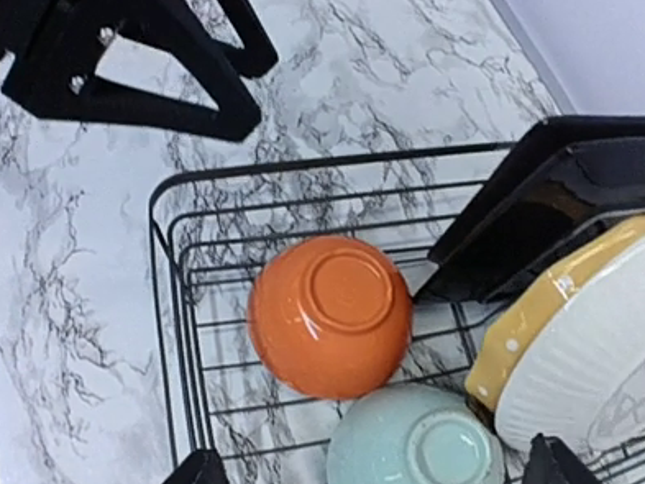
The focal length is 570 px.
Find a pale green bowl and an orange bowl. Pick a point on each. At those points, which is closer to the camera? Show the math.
Pale green bowl: pixel (414, 463), depth: about 28.6 cm
Orange bowl: pixel (330, 307), depth: about 33.6 cm
Compare the depths: 28.6 < 33.6
Closer to the camera: pale green bowl
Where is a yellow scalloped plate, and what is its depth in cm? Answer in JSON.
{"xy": [563, 279], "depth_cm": 27.6}
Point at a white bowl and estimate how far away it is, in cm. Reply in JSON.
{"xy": [629, 345], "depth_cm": 26.4}
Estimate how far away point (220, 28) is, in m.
0.55
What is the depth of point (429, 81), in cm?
56.6
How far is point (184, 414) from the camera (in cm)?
34.6
